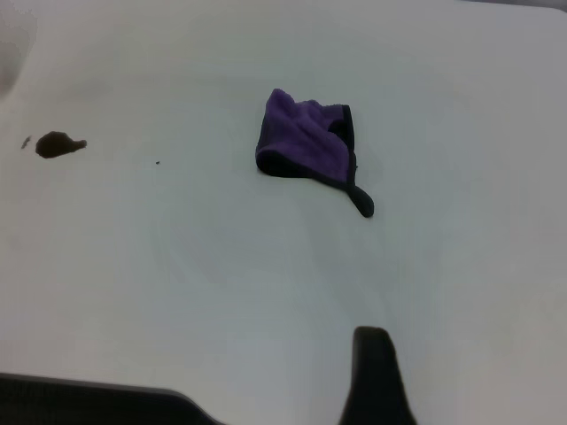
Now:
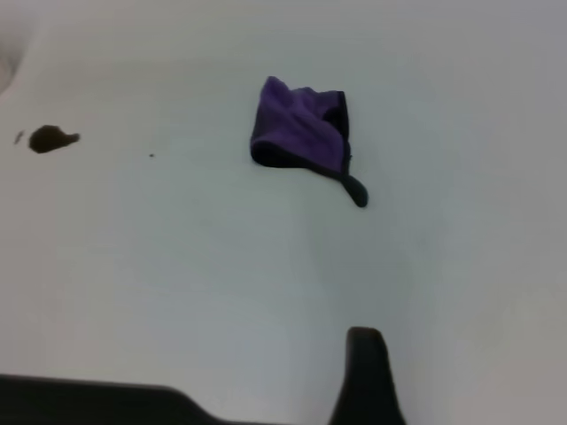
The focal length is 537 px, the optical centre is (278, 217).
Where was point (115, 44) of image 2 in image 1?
[124, 56]
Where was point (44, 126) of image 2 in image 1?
[51, 132]
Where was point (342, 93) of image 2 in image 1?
[347, 107]
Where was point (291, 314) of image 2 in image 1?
[295, 321]
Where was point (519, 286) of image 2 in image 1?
[526, 298]
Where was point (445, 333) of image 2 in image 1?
[451, 343]
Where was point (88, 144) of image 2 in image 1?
[95, 151]
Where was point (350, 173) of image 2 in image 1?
[356, 184]
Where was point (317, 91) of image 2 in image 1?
[322, 105]
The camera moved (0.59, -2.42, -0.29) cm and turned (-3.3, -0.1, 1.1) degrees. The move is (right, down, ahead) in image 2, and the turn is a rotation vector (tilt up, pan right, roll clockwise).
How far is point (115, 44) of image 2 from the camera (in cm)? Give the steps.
In image 1: (124, 56)
Lens distortion: small
With the camera's turn undone = (124, 56) rotated by (3.3, 0.1, -1.1) degrees = (119, 25)
Disparity in y = 25 − 44 = -19 px
Pixels from centre = 25 − 217 = -192 px
Depth = (focal length × move down − pixels from centre × move ahead) ÷ disparity = (537 × (-2.42) − (-192) × (-0.29)) ÷ (-19) = (-1299.54 − 55.68) ÷ (-19) = -1355.22 ÷ (-19) = 71.3 cm
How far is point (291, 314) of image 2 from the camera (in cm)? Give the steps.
In image 1: (295, 321)
Lens distortion: small
With the camera's turn undone = (295, 321) rotated by (3.3, 0.1, -1.1) degrees = (297, 289)
Disparity in y = 289 − 314 = -25 px
Pixels from centre = 289 − 217 = 72 px
Depth = (focal length × move down − pixels from centre × move ahead) ÷ disparity = (537 × (-2.42) − 72 × (-0.29)) ÷ (-25) = (-1299.54 − (-20.88)) ÷ (-25) = -1278.66 ÷ (-25) = 51.1 cm
